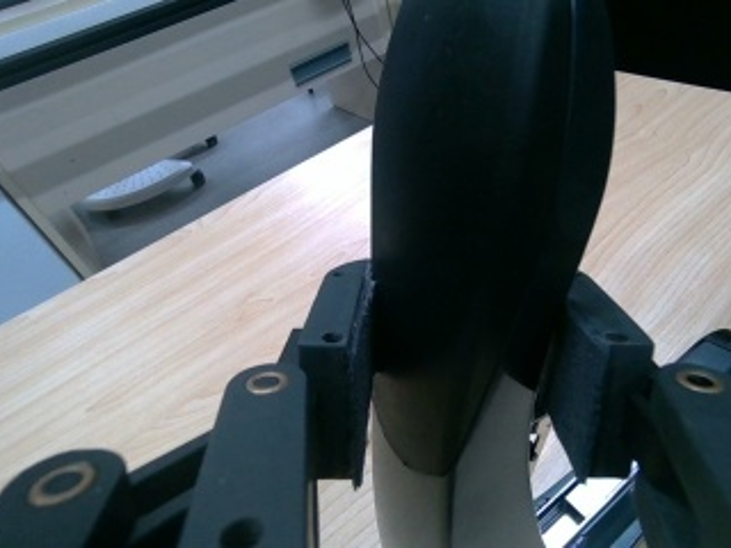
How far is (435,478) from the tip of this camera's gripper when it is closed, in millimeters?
38

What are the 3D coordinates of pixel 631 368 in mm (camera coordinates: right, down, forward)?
(39, 14, 70)

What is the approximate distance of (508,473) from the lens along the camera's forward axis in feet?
0.307

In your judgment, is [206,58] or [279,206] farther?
[206,58]

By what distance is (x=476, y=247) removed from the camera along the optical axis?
2.93 inches

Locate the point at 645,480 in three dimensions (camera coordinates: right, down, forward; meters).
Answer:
(0.041, 0.030, 0.069)

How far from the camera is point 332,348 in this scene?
0.075m

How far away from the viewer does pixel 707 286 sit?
0.313 metres

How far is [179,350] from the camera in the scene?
403mm

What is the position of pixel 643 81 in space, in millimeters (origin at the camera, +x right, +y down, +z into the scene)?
(312, -217, 532)

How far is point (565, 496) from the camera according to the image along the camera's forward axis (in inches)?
8.62

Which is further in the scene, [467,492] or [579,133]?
[467,492]

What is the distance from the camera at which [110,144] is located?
4.488 feet

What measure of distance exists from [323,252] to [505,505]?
0.364m

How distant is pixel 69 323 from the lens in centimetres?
46.9

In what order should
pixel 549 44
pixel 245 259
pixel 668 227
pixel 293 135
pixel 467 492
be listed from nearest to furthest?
pixel 549 44
pixel 467 492
pixel 668 227
pixel 245 259
pixel 293 135

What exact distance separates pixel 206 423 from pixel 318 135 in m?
1.793

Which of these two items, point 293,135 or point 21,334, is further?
point 293,135

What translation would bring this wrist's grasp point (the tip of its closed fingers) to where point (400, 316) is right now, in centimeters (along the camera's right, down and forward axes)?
(-1.1, 0.0, -2.4)

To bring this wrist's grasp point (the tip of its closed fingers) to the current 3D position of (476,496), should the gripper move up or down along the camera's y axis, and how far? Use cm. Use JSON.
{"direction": "down", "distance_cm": 3.4}

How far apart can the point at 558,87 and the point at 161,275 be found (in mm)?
478

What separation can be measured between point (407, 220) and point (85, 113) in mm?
1463

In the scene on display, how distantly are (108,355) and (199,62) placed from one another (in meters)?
1.210

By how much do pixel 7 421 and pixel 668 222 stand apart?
1.731 ft

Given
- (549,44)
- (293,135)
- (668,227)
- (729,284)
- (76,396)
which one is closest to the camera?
(549,44)

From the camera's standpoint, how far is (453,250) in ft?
0.252

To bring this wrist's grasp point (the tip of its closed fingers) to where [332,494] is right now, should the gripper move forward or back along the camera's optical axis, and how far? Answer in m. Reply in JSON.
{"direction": "forward", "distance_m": 0.169}
